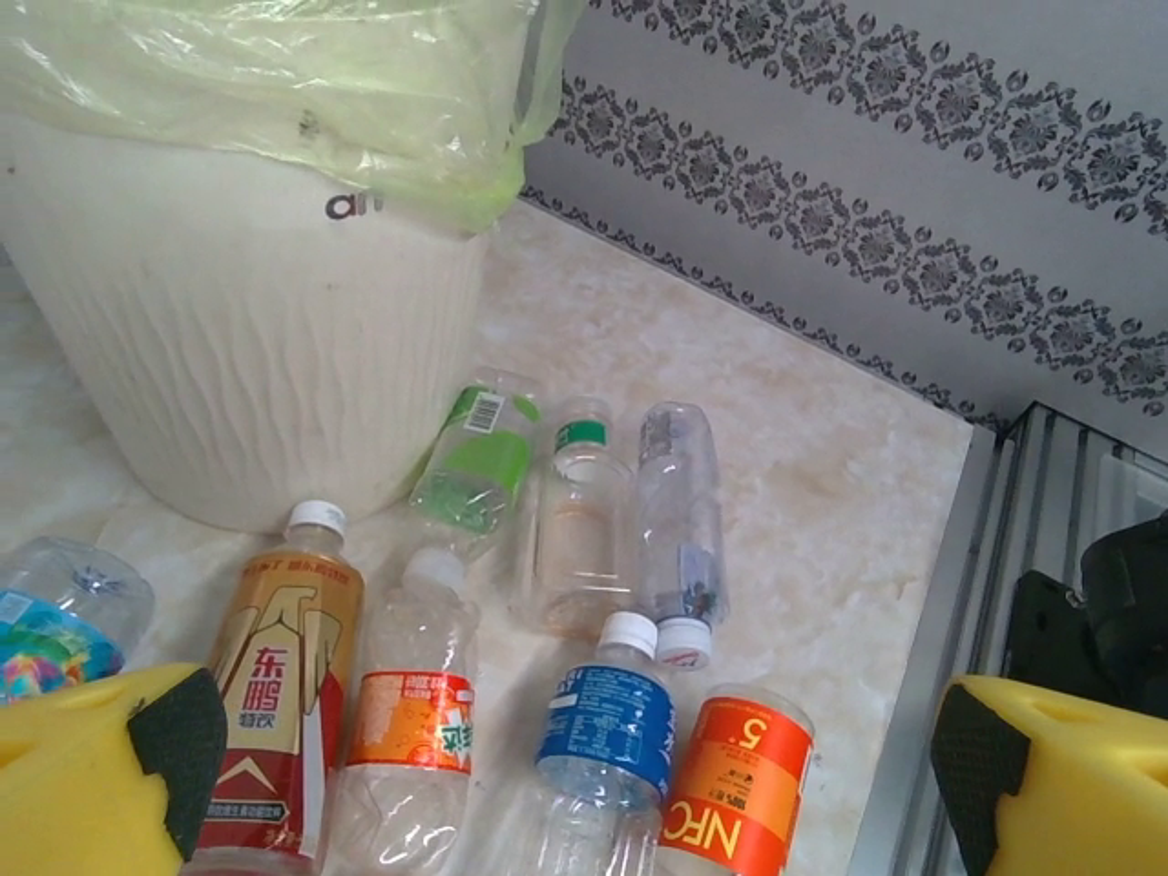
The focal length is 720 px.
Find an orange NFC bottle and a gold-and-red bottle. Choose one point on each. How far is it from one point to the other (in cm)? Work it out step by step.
Orange NFC bottle: pixel (732, 811), depth ≈ 31.5 cm
Gold-and-red bottle: pixel (281, 657), depth ≈ 32.0 cm
Offset in the image plane ≈ 21.2 cm
Depth offset = 32.0 - 31.5 = 0.5 cm
Straight-line distance = sqrt(offset in the image plane^2 + depth offset^2) = sqrt(21.2^2 + 0.5^2) = 21.2 cm
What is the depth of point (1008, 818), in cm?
7.9
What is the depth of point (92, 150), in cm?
24.0
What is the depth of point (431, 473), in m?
0.41
